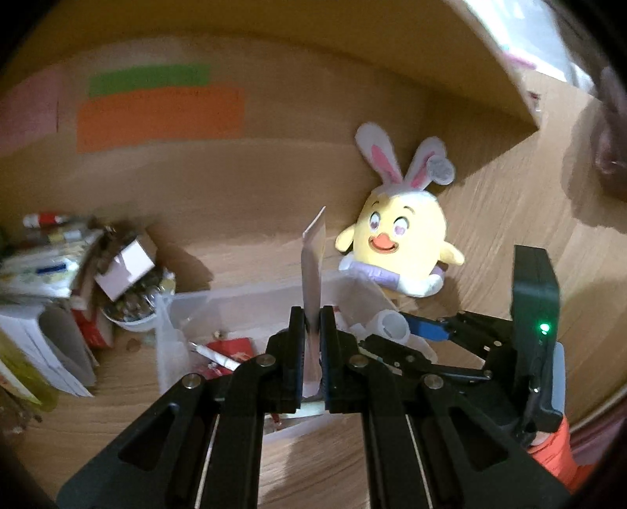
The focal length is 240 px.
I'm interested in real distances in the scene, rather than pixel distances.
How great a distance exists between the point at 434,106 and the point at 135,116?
0.46 meters

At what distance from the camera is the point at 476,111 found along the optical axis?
0.27 meters

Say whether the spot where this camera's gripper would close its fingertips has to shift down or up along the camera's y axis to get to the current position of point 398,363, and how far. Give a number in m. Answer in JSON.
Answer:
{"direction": "down", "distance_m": 0.048}

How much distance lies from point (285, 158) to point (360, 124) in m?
0.13

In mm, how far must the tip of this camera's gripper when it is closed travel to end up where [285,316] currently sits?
189

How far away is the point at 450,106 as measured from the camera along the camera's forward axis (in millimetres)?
309

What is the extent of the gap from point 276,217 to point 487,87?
34.5 cm

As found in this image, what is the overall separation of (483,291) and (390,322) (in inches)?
9.38

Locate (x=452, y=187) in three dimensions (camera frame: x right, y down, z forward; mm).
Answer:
(236, -112, 348)

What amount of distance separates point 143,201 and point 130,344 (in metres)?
0.18

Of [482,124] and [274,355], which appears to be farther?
[482,124]

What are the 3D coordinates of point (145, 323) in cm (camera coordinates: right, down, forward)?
(-18.5, 7.8, 21.1)

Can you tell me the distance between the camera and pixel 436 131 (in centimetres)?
34.8

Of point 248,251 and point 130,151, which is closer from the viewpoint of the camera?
point 130,151

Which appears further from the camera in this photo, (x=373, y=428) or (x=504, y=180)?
(x=504, y=180)

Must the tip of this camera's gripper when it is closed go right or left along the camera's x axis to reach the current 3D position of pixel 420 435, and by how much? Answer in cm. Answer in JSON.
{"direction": "right", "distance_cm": 3.4}

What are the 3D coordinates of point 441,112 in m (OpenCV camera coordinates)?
(0.226, -0.248, 0.328)

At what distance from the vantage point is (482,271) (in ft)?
1.06

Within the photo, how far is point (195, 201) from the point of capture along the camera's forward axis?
27.5 cm

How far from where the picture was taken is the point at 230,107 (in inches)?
9.04

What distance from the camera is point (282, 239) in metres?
0.38

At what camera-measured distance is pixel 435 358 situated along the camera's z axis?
0.21m

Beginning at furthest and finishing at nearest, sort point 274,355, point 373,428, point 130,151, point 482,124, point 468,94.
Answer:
point 482,124 > point 468,94 > point 130,151 > point 274,355 > point 373,428

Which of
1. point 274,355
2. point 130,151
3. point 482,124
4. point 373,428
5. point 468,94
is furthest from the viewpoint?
point 482,124

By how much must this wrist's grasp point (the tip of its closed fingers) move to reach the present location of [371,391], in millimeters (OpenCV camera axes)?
(18, 7, -68)

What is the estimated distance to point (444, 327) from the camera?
0.610ft

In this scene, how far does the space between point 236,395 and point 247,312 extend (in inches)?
8.65
